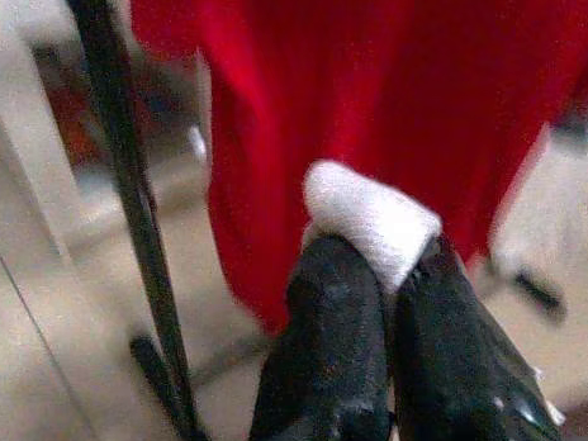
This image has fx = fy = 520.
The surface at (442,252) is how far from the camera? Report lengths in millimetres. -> Looks like 75 millimetres.
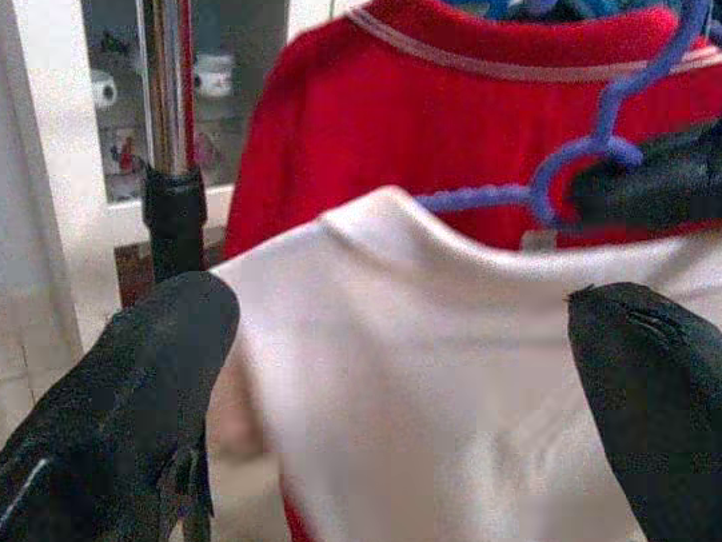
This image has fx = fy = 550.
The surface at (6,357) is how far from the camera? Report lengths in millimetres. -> Looks like 975 millimetres.
